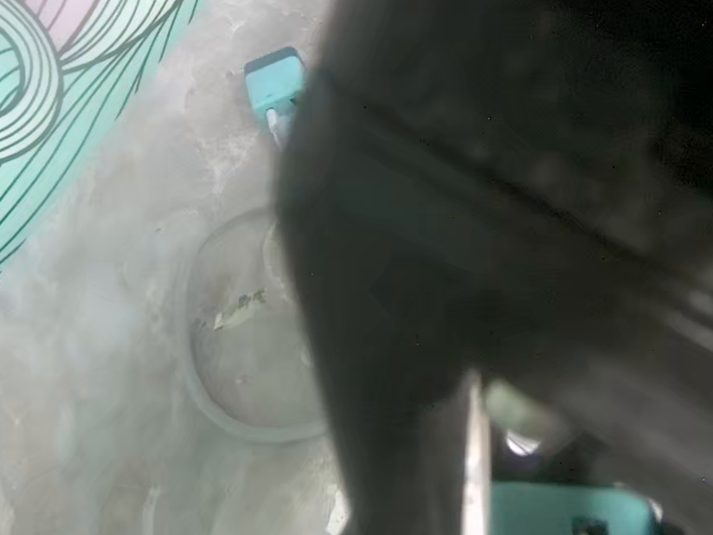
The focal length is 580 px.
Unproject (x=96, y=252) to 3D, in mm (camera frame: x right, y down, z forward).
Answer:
(-170, -15, 471)

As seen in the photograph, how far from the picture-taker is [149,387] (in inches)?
16.12

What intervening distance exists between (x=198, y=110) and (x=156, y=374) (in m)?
0.195

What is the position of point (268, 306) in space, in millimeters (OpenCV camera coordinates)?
(-49, 20, 398)

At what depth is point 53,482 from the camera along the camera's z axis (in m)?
0.408

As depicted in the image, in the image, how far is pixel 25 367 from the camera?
45.2cm

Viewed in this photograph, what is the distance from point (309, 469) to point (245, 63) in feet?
1.010

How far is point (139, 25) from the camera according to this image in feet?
1.724

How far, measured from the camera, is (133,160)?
0.495 metres

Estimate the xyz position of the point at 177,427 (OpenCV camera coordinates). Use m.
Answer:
(-0.094, 0.082, 0.390)

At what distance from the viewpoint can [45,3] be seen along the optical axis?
1.563 ft

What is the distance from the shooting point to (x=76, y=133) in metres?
0.516

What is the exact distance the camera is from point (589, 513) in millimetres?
85

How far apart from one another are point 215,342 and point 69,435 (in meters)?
0.093

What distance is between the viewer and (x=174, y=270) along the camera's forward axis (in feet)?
1.442
